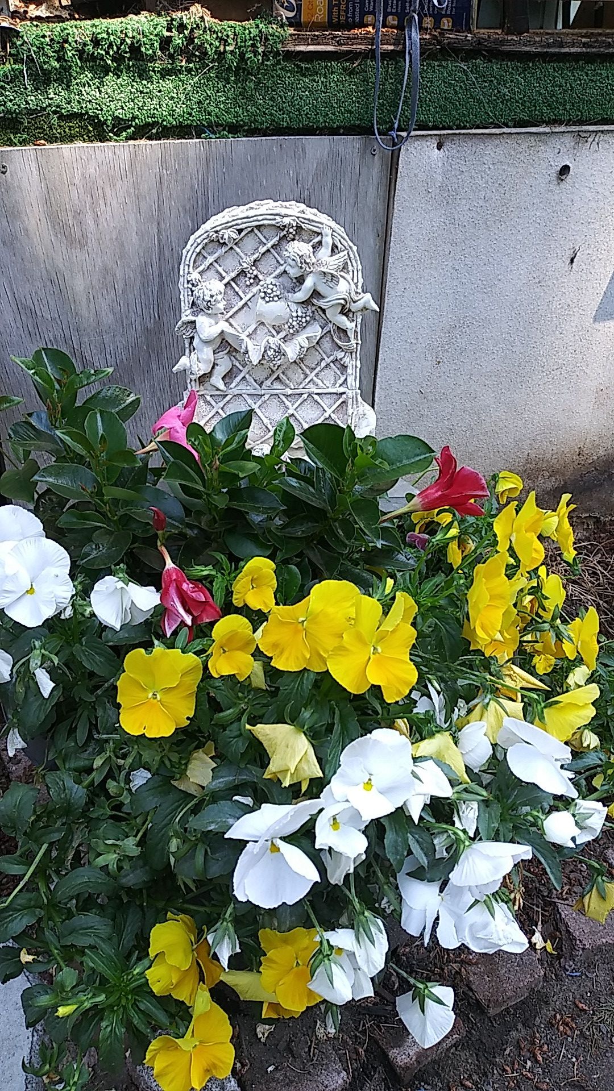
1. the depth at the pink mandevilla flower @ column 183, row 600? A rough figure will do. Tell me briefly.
It's 726mm away.
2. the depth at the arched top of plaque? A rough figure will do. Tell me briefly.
It's 1265mm away.
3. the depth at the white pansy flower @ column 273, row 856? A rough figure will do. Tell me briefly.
It's 639mm away.
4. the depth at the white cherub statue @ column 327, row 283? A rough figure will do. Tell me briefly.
It's 1245mm away.
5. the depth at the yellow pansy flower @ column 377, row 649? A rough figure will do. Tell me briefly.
It's 653mm away.
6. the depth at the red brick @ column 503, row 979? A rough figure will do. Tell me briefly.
It's 1041mm away.
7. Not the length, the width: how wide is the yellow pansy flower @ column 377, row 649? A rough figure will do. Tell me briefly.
Close to 48mm.
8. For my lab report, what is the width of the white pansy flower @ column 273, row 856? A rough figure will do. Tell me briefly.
Something like 59mm.
